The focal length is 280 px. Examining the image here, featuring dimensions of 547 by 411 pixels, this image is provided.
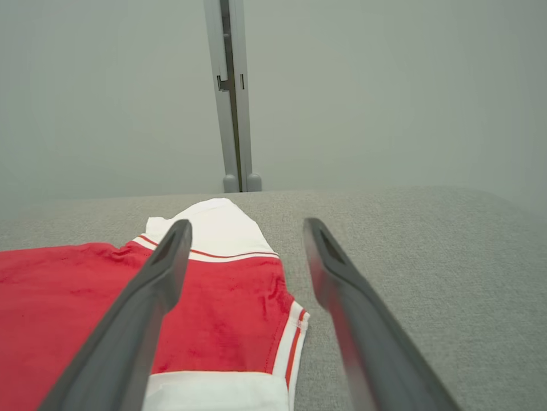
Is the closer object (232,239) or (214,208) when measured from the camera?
(232,239)

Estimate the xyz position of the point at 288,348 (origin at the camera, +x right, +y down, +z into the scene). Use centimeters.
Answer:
(1.1, 10.3, 20.5)

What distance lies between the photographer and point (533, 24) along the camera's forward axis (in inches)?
25.27

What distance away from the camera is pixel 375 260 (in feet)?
0.979

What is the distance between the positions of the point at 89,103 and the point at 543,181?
4.106 ft

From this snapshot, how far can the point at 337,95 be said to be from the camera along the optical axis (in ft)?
2.329

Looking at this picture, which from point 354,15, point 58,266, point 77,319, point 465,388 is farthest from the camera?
point 354,15

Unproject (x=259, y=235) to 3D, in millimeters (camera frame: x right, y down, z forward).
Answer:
(-16, 34, 322)

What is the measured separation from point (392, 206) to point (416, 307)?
17.3 centimetres

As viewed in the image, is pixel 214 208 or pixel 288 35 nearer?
pixel 214 208

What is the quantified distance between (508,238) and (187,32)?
70.1cm

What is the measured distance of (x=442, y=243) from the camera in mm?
326

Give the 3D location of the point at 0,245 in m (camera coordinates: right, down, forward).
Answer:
(-0.351, 0.053, 0.314)

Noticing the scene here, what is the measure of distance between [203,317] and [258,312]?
46 mm

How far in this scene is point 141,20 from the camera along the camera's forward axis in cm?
60.9

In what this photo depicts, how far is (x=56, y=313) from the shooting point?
0.736ft

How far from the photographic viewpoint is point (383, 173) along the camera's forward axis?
816mm

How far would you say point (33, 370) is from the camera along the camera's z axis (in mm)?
184

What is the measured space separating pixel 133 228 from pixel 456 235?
15.20 inches

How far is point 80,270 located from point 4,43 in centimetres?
74.7

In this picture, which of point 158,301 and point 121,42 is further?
point 121,42

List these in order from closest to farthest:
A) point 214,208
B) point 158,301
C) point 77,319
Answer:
point 158,301 → point 77,319 → point 214,208

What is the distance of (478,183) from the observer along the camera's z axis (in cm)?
83.2
